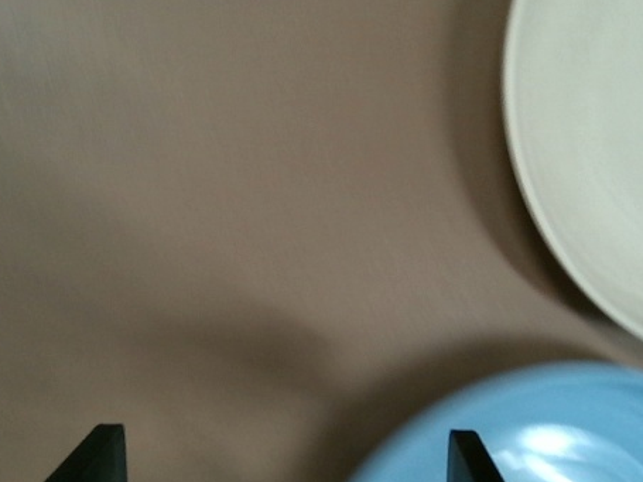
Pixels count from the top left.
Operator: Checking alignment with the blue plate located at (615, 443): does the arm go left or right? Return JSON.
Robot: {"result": "right"}
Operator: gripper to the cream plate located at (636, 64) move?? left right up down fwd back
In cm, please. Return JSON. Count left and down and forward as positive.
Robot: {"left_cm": -13.3, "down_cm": -12.9, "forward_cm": 6.0}
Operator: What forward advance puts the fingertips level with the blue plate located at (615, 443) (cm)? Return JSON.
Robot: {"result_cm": 5.0}
